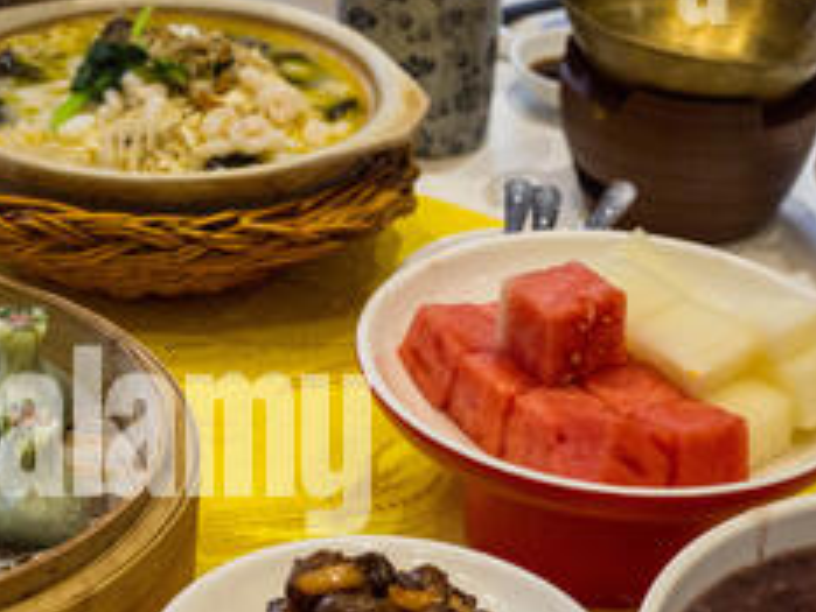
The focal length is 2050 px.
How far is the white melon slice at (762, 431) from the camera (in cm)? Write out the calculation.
Opposite edges: (738, 380), (781, 456)
True span ≈ 2.6 cm
Apparent span = √((781 − 738)² + (456 − 380)²) = 87 px
Distance = focal length × true span / apparent span = 2050 × 2.6 / 87 = 61.3 cm
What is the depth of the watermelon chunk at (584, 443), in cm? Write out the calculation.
Opposite edges: (502, 438), (666, 461)
True span ≈ 4.9 cm
Apparent span = √((666 − 502)² + (461 − 438)²) = 166 px
Distance = focal length × true span / apparent span = 2050 × 4.9 / 166 = 60.5 cm
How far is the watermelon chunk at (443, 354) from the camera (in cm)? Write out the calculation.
Opposite edges: (443, 303), (443, 411)
True span ≈ 3.4 cm
Apparent span = 411 − 303 = 108 px
Distance = focal length × true span / apparent span = 2050 × 3.4 / 108 = 64.5 cm
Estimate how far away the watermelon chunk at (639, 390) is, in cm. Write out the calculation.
Opposite edges: (583, 388), (671, 382)
True span ≈ 2.7 cm
Apparent span = √((671 − 583)² + (388 − 382)²) = 88 px
Distance = focal length × true span / apparent span = 2050 × 2.7 / 88 = 62.9 cm
